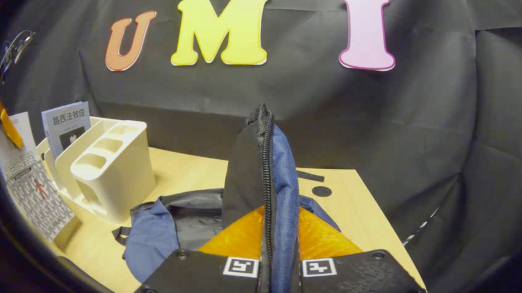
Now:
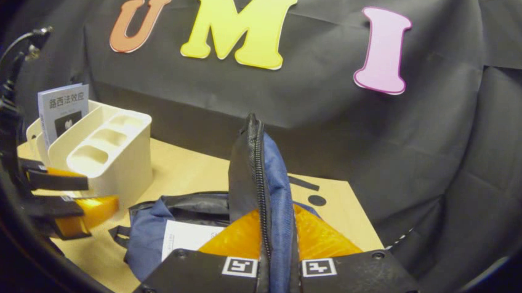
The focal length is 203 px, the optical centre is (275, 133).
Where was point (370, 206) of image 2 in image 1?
[383, 194]
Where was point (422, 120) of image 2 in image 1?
[422, 94]
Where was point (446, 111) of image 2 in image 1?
[445, 82]
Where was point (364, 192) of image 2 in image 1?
[374, 179]
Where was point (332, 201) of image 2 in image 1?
[338, 191]
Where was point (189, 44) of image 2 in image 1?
[177, 53]
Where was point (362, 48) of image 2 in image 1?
[343, 30]
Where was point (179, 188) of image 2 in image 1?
[180, 190]
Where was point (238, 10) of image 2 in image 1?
[218, 13]
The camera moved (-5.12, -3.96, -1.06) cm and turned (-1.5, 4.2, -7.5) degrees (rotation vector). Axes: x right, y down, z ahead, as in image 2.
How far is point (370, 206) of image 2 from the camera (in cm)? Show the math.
Same point in image 1: (383, 194)
Lens distortion: too large to triangulate
Depth ~ 64.4 cm
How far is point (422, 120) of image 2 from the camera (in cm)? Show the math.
Same point in image 1: (422, 94)
Lens distortion: too large to triangulate
Depth ~ 52.3 cm
